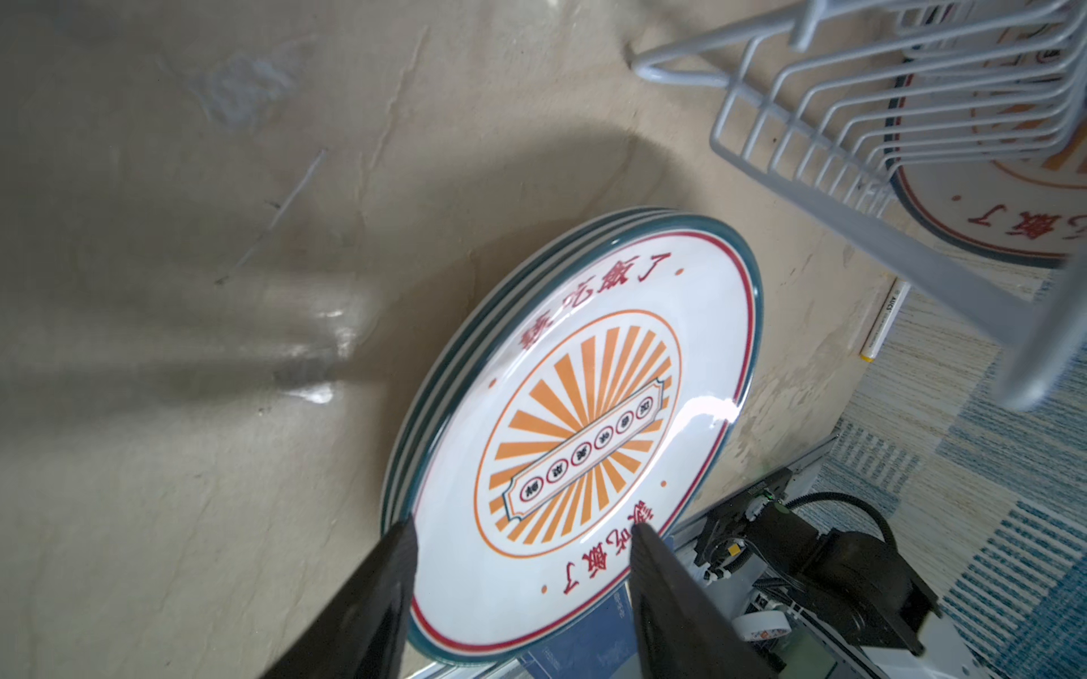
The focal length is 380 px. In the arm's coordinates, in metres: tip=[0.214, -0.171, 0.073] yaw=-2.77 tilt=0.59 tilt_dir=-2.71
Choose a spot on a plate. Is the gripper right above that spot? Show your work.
Plate: at (594, 399)
Going straight down, the gripper lands at: (457, 459)
Offset right in the picture ≈ 0.071 m
Offset up in the picture ≈ -0.011 m (as if seen from straight overhead; perspective puts the point's pixel above the landing spot)
Picture right, in the arm's axes = (cos(yaw), sin(yaw)) = (cos(-2.77), sin(-2.77)) = (-0.932, -0.363)
Picture up, in the arm's axes = (-sin(yaw), cos(yaw)) = (0.363, -0.932)
Move = offset right * picture right + offset up * picture up = 0.071 * (-0.932, -0.363) + (-0.011) * (0.363, -0.932) = (-0.070, -0.016) m
Target = tip + move = (0.214, -0.171) + (-0.070, -0.016) = (0.144, -0.187) m
Distance to move = sqrt((-0.070)^2 + (-0.016)^2) = 0.072 m
Lined up (within 0.02 m)? 0.072 >= 0.02, so no
